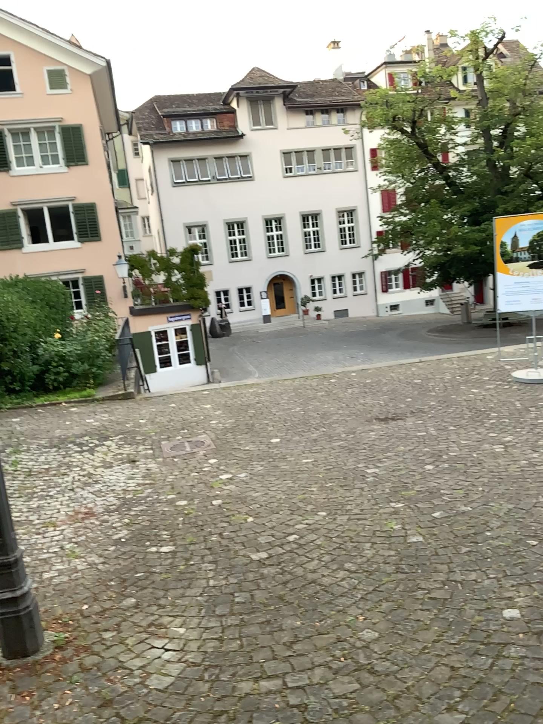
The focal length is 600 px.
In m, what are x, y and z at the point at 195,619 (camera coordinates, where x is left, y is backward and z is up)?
(0.39, -3.05, -1.31)

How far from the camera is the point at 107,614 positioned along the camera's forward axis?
3191 millimetres

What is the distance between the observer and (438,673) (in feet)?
7.99

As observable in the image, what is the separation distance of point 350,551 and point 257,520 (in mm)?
885

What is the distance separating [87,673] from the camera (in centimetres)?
268

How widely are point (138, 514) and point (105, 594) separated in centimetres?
129

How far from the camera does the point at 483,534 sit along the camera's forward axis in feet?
12.0

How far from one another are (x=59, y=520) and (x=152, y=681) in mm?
2509

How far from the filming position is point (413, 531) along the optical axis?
382 centimetres

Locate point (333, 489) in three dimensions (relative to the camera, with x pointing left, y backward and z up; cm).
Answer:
(-49, -480, -103)

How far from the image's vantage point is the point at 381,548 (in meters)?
3.64

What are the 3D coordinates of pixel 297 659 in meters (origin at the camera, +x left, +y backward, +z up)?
(-0.11, -2.64, -1.31)

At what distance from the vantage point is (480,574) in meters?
3.17

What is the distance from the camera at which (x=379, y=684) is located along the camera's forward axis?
2416 millimetres

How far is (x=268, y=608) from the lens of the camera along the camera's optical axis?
3.09 m
